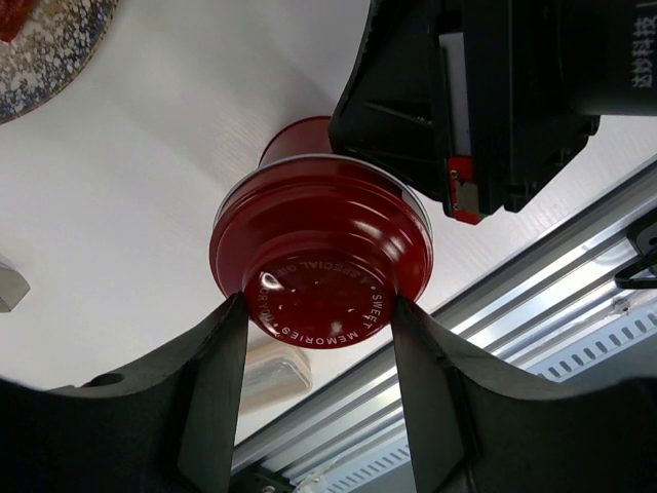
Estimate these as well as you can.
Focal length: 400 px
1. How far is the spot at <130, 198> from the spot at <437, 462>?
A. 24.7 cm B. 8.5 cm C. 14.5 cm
A
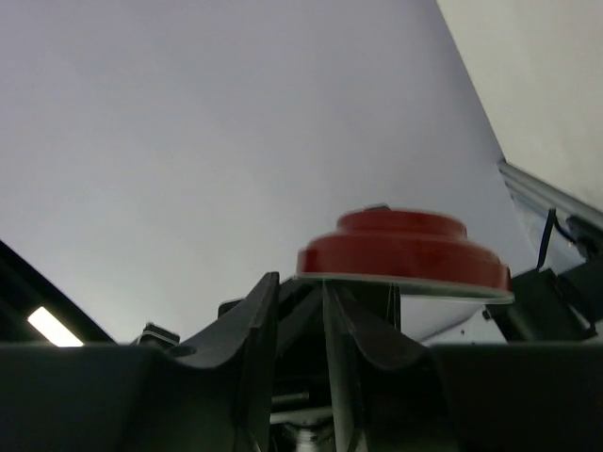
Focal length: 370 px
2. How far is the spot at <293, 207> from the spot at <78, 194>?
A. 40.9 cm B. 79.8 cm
A
